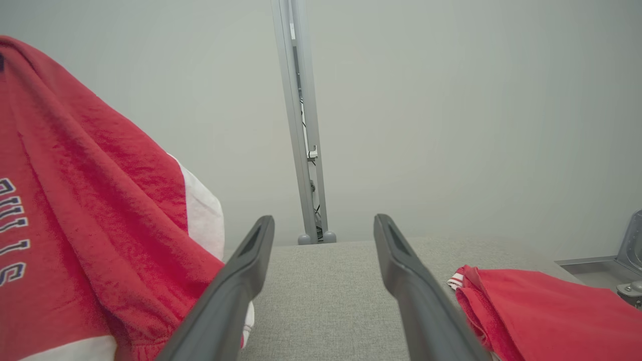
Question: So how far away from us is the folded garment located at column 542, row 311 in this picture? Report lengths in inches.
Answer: 8.6 inches

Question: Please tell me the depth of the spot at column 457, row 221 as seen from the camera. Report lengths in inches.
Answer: 27.8 inches

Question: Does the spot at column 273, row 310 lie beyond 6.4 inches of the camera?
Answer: Yes

